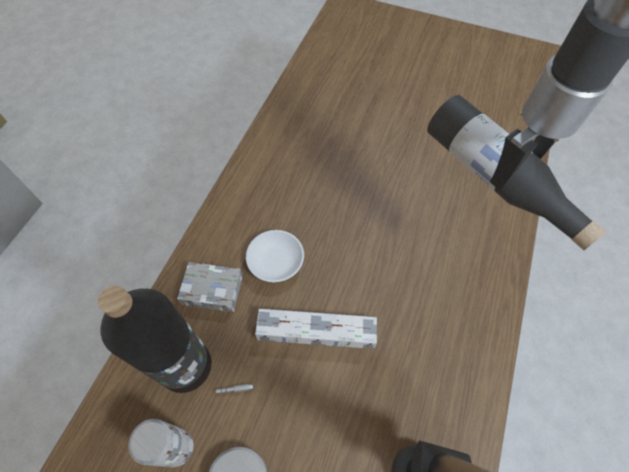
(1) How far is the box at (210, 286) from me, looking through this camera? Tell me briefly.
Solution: The box at (210, 286) is at a depth of 77.1 cm.
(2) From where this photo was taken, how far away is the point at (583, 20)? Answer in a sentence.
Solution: The range from the camera to the point at (583, 20) is 34.4 cm.
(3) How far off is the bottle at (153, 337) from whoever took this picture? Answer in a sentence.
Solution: The camera sees the bottle at (153, 337) at a depth of 50.7 cm.
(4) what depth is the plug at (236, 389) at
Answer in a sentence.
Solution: The picture puts the plug at (236, 389) at a depth of 70.7 cm.
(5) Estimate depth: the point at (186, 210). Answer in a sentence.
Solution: In camera coordinates, the point at (186, 210) has a depth of 193.8 cm.
